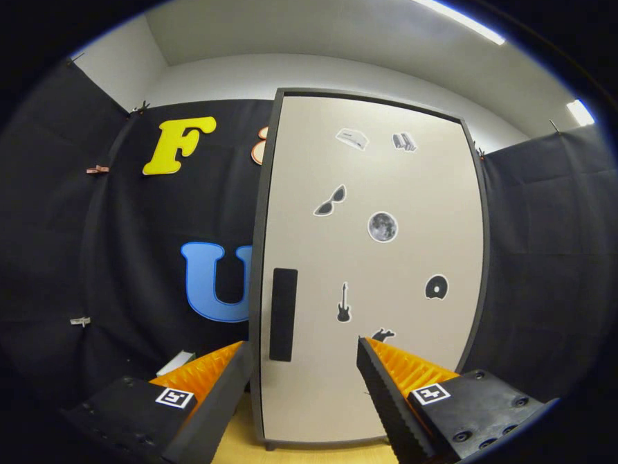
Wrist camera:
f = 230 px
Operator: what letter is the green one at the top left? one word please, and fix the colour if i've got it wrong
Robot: yellow
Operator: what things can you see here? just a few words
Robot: door with stickers, big letters, black curtains, gripper
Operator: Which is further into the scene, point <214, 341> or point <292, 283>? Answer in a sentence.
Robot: Point <214, 341> lies farther out.
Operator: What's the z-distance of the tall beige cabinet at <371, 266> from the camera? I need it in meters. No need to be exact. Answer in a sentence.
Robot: It's 0.29 meters away.
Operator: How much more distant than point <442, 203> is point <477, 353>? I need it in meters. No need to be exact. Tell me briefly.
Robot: 0.41 meters more distance.
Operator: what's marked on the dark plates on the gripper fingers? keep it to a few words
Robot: black and white square markers
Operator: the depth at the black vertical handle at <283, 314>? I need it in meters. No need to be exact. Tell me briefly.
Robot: Estimated at 0.28 meters.
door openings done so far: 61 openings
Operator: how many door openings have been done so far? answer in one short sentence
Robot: 61 openings have been done so far.
